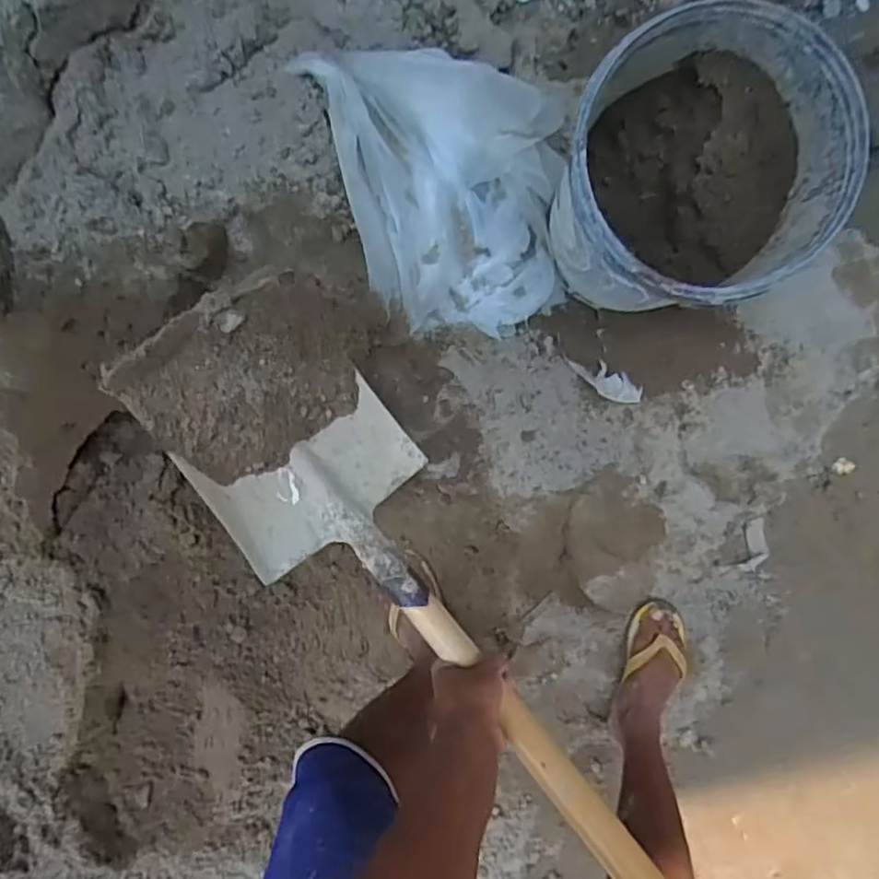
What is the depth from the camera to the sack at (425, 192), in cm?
99.9
